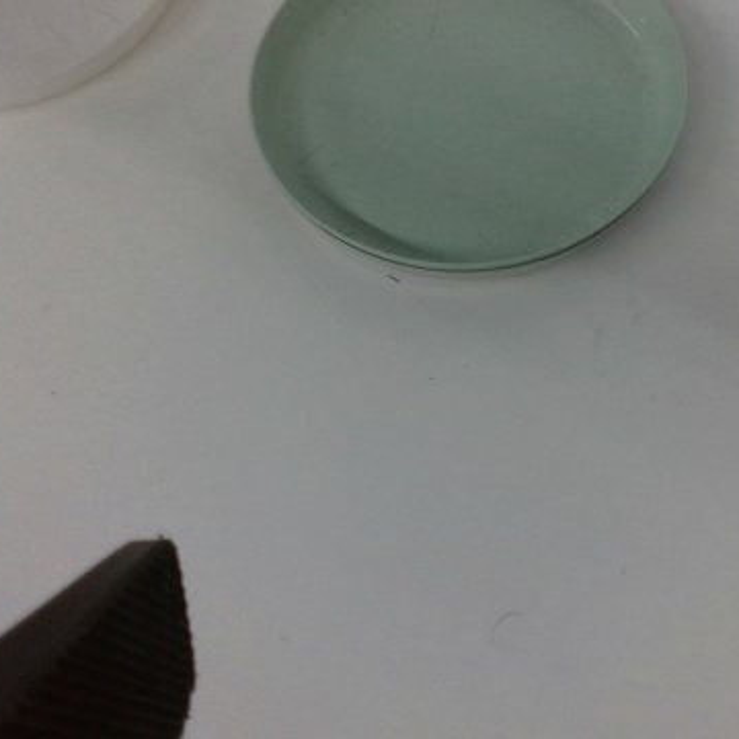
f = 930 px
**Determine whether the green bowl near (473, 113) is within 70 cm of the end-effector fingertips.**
yep

